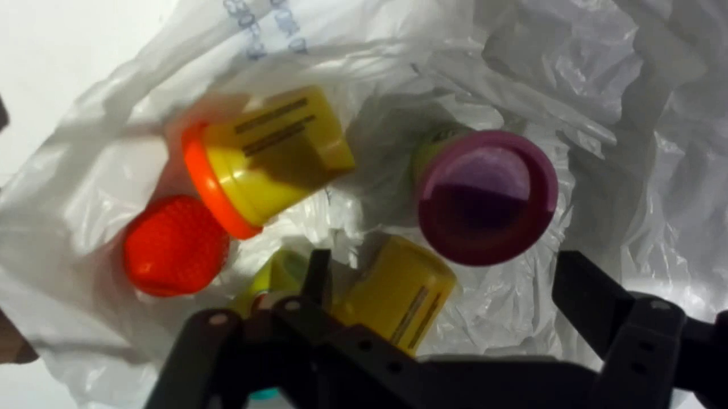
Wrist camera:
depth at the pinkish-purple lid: 15.3cm
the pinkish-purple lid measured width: 5.1cm
